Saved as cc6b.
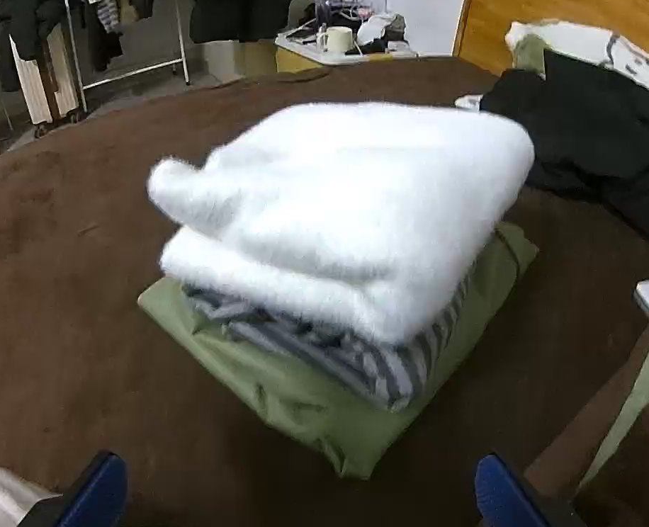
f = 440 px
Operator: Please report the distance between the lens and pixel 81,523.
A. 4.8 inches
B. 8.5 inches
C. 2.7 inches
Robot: C
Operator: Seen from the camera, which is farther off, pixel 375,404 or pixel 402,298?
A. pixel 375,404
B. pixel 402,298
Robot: A
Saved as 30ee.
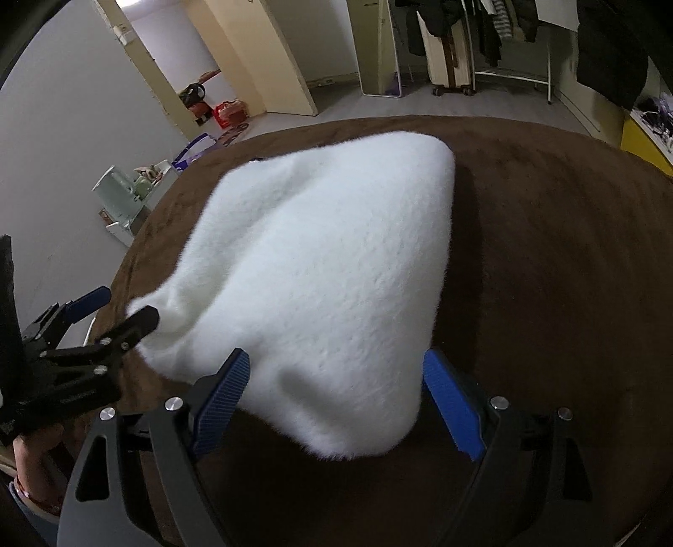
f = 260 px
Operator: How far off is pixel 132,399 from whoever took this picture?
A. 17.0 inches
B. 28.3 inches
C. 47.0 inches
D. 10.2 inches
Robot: D
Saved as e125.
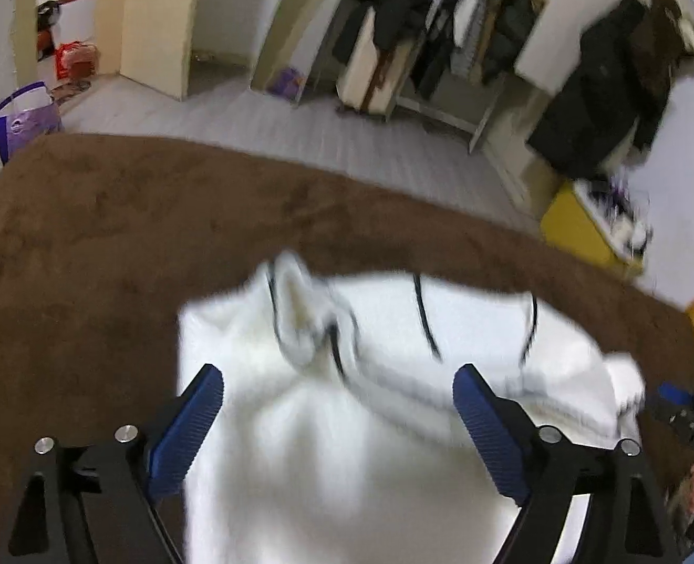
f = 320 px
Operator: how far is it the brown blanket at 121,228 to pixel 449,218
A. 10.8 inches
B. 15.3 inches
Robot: B
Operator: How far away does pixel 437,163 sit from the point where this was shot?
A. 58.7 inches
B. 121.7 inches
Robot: A
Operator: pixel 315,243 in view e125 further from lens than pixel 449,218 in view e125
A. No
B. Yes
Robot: A
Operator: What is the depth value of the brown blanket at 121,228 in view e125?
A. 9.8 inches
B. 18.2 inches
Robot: A
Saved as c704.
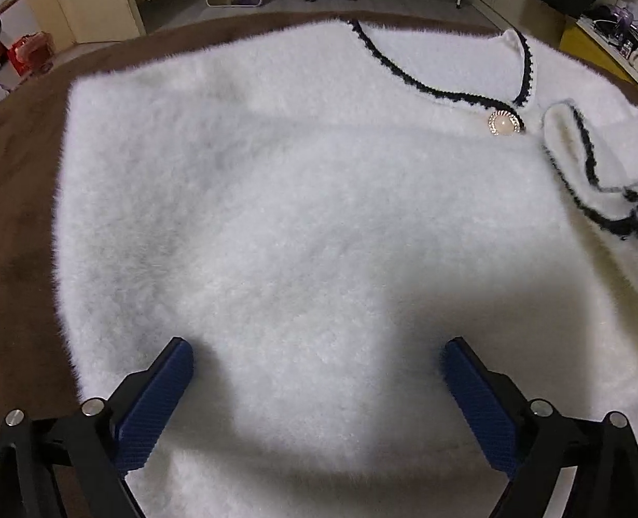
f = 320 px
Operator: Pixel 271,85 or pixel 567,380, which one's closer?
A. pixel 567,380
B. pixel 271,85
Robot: A
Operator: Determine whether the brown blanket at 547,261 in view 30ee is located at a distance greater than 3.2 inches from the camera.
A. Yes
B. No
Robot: A
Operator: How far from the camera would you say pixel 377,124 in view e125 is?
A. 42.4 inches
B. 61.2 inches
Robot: B
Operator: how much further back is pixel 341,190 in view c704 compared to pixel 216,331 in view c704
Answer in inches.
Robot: 0.8 inches
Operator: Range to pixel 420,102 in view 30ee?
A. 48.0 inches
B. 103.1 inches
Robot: A
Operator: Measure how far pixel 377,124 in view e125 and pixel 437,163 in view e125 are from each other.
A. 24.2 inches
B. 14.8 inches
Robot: B
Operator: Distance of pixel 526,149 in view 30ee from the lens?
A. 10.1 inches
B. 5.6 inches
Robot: A
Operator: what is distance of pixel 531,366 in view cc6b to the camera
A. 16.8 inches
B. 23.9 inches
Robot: A
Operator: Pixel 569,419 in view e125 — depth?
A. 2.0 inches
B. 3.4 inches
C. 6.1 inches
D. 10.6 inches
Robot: D
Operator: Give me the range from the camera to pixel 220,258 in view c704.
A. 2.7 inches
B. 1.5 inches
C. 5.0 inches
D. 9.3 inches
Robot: C
